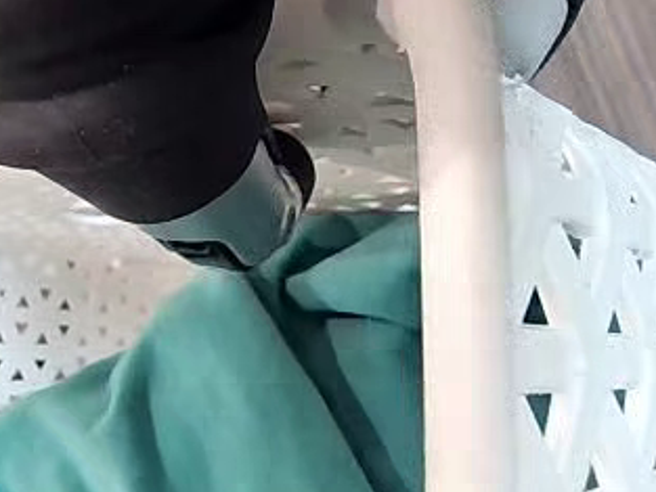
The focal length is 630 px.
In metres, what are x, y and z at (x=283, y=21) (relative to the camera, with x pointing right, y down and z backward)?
(-0.007, -0.035, -0.096)

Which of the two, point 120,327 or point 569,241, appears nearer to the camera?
point 569,241

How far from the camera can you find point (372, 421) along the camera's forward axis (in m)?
0.13

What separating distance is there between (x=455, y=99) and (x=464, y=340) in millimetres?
27

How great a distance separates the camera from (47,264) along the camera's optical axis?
22.0cm

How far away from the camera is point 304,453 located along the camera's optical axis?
12.9cm

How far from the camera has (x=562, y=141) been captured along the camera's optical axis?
0.10 meters

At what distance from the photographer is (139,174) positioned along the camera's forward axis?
7.3 centimetres

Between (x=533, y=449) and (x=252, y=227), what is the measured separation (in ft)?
0.16

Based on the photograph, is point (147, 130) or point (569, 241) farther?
point (569, 241)

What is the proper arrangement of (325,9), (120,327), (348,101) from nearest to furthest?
(325,9), (348,101), (120,327)

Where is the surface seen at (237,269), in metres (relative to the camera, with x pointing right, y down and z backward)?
(-0.017, 0.004, -0.116)

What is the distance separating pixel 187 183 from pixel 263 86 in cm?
4.2

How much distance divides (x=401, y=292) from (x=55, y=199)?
0.12m

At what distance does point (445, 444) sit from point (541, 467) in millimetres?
15

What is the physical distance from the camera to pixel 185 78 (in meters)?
0.06

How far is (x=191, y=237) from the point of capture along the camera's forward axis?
9.4 cm

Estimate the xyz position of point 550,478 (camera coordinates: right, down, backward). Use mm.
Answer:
(26, 27, -81)

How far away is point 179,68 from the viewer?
6.2 centimetres

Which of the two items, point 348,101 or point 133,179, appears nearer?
point 133,179

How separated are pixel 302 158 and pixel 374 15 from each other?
39mm

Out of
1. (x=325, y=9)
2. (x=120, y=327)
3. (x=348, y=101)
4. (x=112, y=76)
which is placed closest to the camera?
(x=112, y=76)

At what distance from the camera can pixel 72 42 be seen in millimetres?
53
